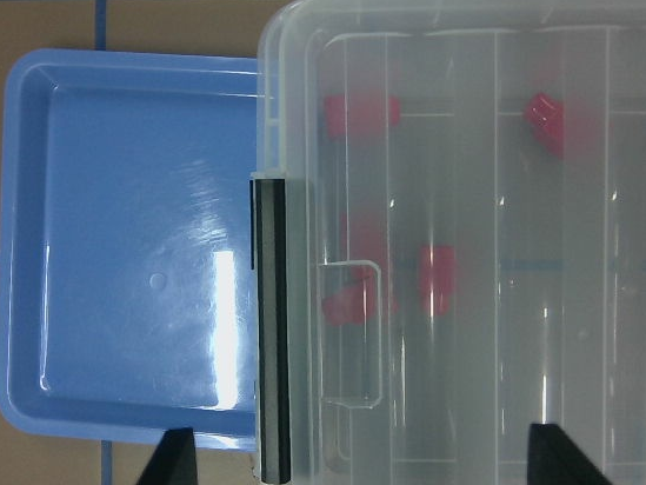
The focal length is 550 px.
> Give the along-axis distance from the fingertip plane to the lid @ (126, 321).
329 mm
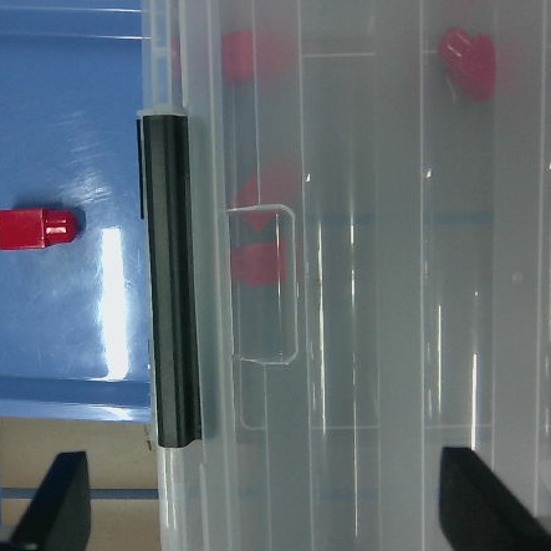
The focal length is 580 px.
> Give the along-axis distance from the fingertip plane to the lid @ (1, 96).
322 mm
